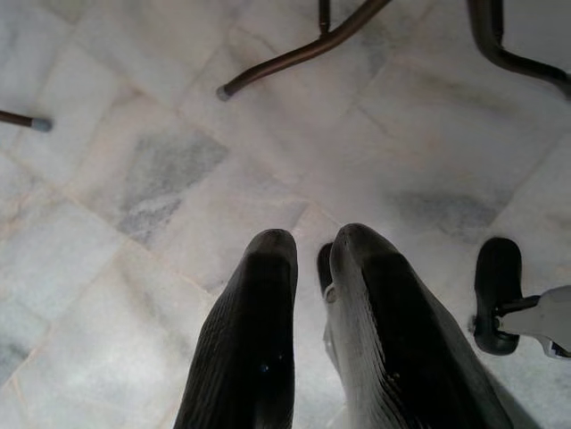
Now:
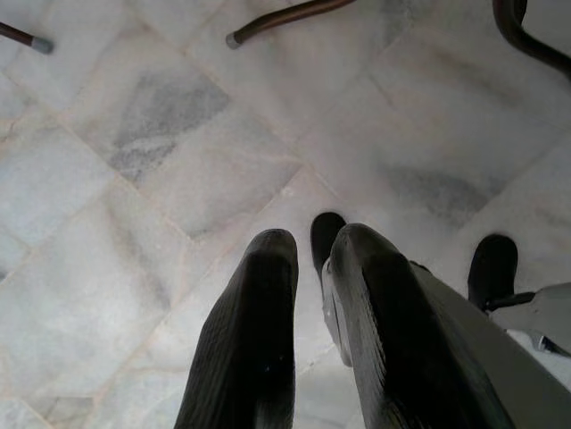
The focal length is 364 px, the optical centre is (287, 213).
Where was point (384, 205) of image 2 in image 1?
[395, 232]
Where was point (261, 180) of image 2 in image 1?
[270, 225]
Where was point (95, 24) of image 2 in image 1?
[89, 97]
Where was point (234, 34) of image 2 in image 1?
[224, 87]
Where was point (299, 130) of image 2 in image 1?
[299, 170]
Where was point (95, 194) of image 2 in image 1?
[108, 260]
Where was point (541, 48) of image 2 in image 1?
[524, 65]
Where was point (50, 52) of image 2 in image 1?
[49, 130]
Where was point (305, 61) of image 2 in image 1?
[296, 103]
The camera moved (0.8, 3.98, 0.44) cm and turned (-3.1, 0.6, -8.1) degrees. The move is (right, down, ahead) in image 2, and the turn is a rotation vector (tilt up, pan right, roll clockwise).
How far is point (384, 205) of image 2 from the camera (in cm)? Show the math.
Same point in image 1: (395, 232)
Lens distortion: small
With the camera's turn undone = (395, 232) rotated by (3.1, -0.6, 8.1) degrees = (388, 227)
Parallax in y = 227 − 205 = 22 px
Pixels from centre = 227 − 213 = 14 px
Depth = (focal length × move down − pixels from centre × move ahead) ÷ parallax = (364 × 3.98 − 14 × 0.44) ÷ 22 = (1448.72 − 6.16) ÷ 22 = 1442.56 ÷ 22 = 65.6 cm
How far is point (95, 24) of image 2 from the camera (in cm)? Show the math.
Same point in image 1: (89, 97)
Lens distortion: small
With the camera's turn undone = (89, 97) rotated by (3.1, -0.6, 8.1) degrees = (100, 46)
Parallax in y = 46 − 24 = 22 px
Pixels from centre = 46 − 213 = -167 px
Depth = (focal length × move down − pixels from centre × move ahead) ÷ parallax = (364 × 3.98 − (-167) × 0.44) ÷ 22 = (1448.72 − (-73.48)) ÷ 22 = 1522.2 ÷ 22 = 69.2 cm
